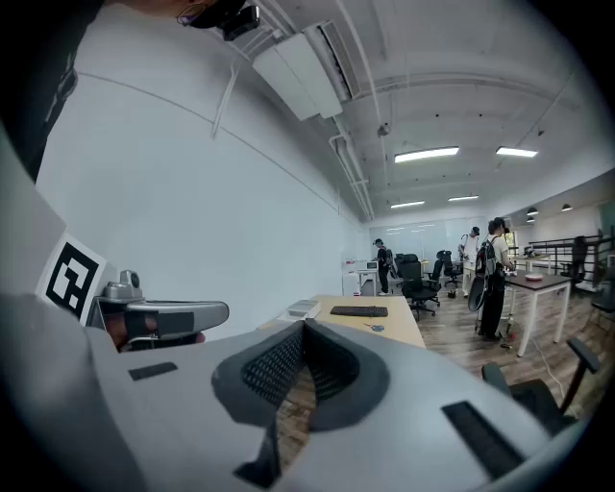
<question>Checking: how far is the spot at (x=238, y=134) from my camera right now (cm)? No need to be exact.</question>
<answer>86cm.</answer>
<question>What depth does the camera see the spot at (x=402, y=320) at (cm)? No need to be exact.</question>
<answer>Maybe 80cm.</answer>
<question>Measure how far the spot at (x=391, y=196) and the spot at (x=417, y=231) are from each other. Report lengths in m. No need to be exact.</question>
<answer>It's about 1.61m.</answer>
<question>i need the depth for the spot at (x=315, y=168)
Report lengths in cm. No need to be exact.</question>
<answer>Roughly 209cm.</answer>
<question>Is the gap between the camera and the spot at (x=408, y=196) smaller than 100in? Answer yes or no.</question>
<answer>No.</answer>
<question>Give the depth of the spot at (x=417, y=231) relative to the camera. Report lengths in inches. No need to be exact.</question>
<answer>The spot at (x=417, y=231) sits about 179in away.</answer>
